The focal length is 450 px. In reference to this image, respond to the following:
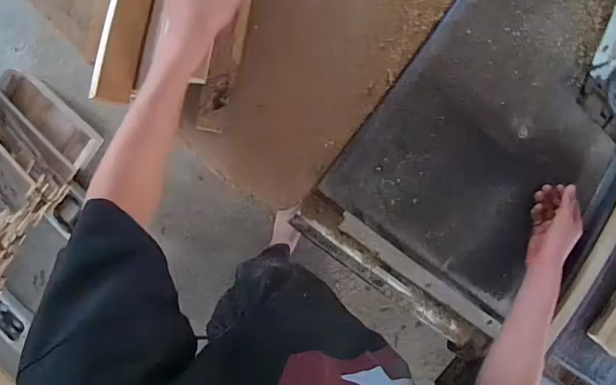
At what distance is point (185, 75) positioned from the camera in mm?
450

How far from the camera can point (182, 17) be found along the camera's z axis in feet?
1.443

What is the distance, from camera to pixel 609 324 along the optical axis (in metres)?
0.656

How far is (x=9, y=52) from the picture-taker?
137.4cm

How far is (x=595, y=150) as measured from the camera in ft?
2.189

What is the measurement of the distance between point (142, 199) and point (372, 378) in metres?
0.277

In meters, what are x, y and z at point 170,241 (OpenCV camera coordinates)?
(-0.455, 0.179, 1.466)

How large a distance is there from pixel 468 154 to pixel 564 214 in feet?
0.580

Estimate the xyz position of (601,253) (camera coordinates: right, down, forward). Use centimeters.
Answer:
(46.6, 12.6, 61.3)

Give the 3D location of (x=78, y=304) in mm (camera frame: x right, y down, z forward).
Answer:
(-131, 72, 236)

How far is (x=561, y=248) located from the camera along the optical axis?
574 mm

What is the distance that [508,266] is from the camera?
0.666 m

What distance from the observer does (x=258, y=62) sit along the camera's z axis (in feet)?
2.065

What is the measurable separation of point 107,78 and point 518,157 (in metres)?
0.608

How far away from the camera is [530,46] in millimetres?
643
